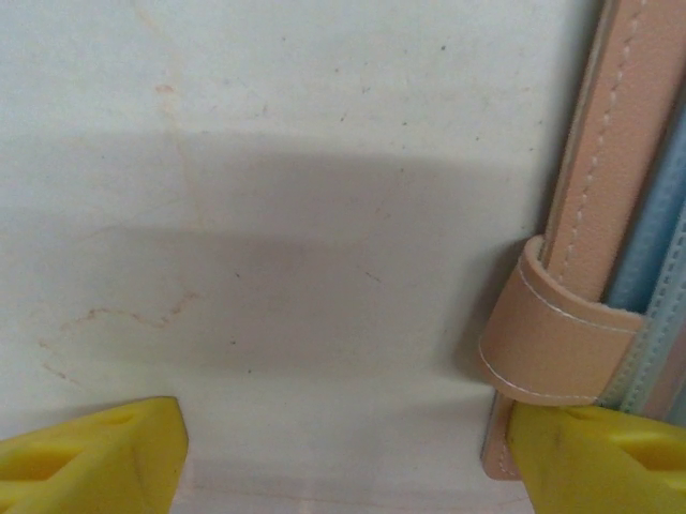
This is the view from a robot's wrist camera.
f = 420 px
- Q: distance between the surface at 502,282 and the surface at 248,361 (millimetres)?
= 45
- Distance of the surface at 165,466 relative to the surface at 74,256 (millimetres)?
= 45
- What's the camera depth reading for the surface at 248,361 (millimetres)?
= 75
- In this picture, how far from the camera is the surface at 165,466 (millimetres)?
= 82
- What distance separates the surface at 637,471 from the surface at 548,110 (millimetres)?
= 51
